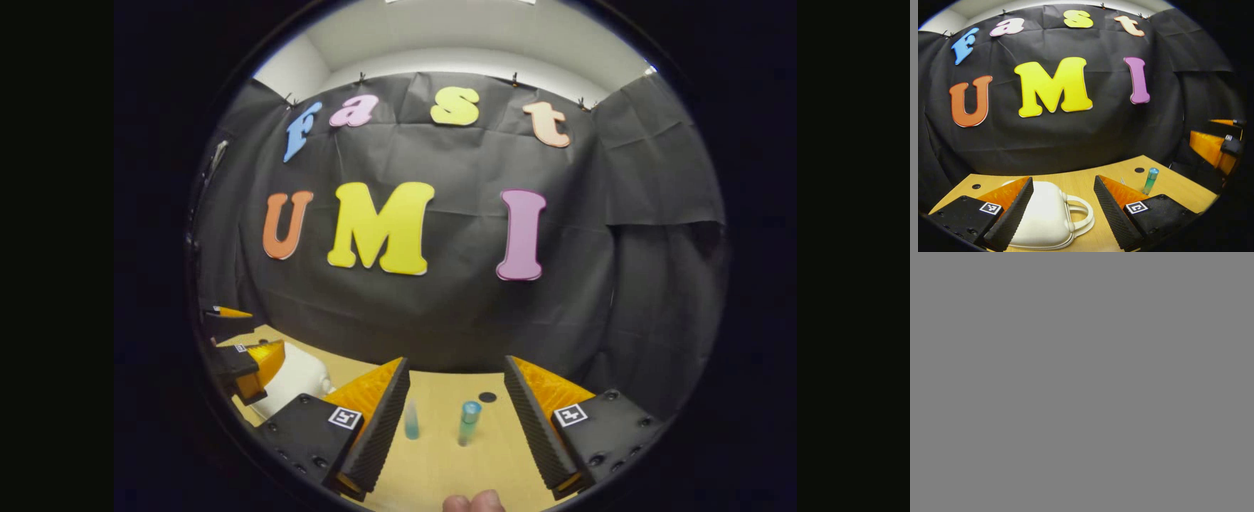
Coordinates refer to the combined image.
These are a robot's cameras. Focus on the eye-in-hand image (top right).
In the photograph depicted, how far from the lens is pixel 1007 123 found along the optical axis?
0.49 metres

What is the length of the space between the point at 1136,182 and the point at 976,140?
0.81m

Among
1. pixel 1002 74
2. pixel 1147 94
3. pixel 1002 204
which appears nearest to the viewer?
pixel 1002 204

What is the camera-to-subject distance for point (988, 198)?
57mm

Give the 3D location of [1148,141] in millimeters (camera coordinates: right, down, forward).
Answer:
(422, 113, 745)

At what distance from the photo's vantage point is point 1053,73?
20.41 inches

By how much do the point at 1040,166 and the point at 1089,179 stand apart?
26.5 centimetres

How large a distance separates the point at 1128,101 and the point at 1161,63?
0.52 metres

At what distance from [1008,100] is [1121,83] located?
0.59 metres

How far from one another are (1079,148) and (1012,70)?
1.831ft

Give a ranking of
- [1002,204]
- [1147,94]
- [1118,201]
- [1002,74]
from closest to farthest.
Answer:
[1002,204], [1118,201], [1002,74], [1147,94]

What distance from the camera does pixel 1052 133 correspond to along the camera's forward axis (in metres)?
0.56

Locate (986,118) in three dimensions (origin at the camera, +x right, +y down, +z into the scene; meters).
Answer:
(-0.479, -0.041, 0.455)

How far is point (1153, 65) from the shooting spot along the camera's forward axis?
0.67 meters

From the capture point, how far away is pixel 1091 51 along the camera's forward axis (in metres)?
0.55

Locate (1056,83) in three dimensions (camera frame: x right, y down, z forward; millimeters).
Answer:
(-133, -224, 528)

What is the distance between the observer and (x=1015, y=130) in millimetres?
510

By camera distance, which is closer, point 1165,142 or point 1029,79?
point 1029,79

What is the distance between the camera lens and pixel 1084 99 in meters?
0.58

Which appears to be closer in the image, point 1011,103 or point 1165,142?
point 1011,103

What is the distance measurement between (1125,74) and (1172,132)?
623mm

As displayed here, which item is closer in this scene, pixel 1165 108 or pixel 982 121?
pixel 982 121

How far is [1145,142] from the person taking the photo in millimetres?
741
